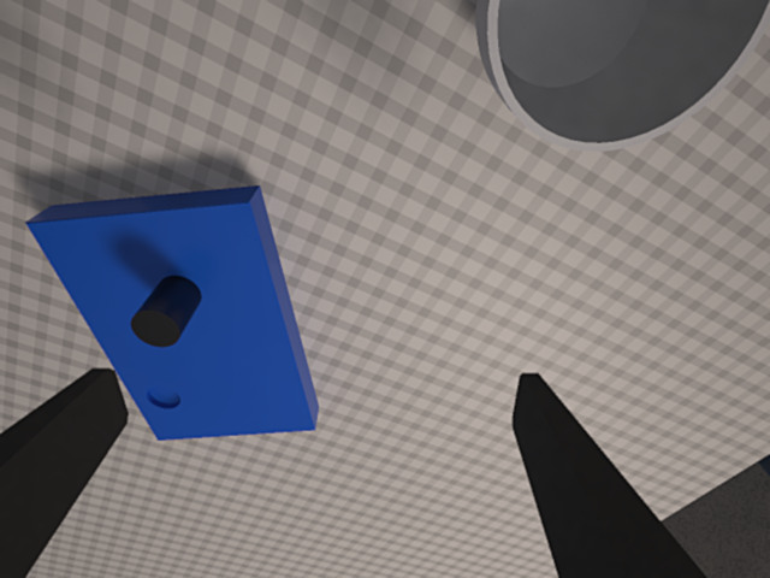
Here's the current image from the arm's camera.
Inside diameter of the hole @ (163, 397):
1.5 centimeters
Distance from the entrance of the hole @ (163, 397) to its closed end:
0.3 centimeters
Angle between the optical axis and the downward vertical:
34°
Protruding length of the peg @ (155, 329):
2.2 centimeters
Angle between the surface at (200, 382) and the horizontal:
0°
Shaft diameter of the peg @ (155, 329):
1.6 centimeters
